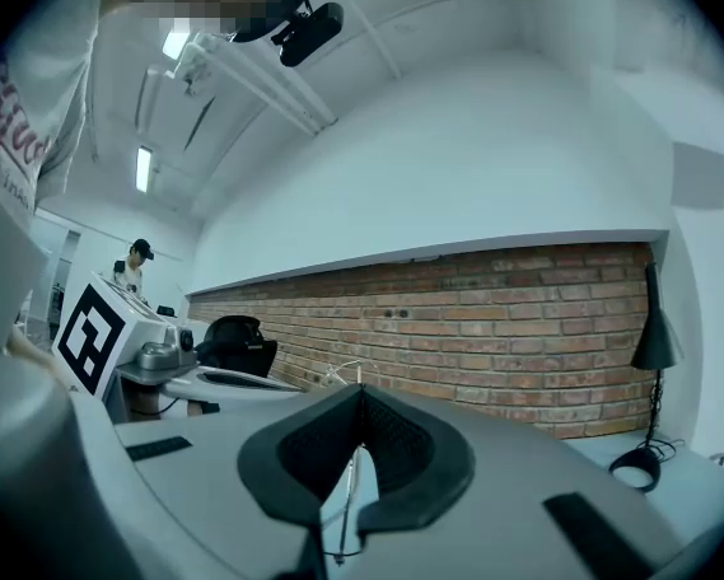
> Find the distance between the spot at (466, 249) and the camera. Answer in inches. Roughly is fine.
The spot at (466, 249) sits about 25 inches away.
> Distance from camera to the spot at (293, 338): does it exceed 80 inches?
no
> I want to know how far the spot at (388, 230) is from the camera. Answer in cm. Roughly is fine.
Roughly 77 centimetres.
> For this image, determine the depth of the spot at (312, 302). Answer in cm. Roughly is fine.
That's 111 centimetres.
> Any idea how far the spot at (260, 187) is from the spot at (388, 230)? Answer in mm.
roughly 1809 millimetres
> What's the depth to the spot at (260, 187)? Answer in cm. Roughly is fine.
Roughly 181 centimetres.
